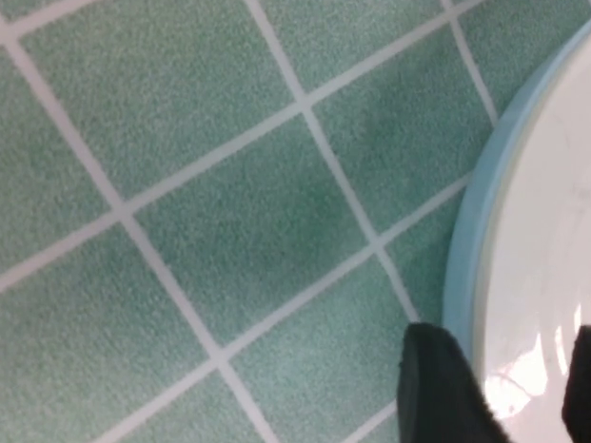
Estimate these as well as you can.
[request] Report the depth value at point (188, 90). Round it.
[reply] 15 centimetres
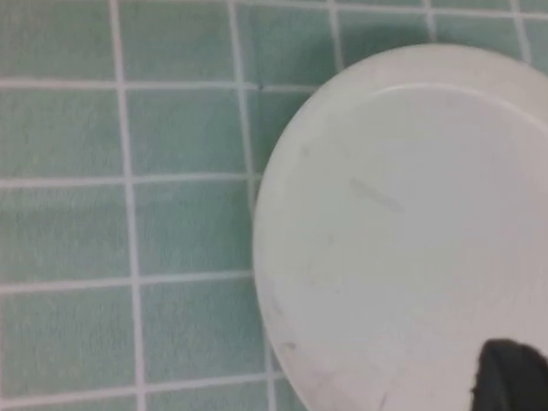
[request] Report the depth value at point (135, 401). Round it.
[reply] 26 centimetres
